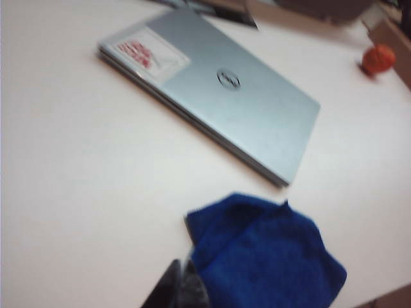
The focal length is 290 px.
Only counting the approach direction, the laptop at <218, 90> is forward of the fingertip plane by 36.6 centimetres.
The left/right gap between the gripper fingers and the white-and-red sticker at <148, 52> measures 8.4 centimetres left.
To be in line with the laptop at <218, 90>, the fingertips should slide 1.7 centimetres right.
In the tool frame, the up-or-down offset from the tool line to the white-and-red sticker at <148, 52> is 0.4 centimetres up.
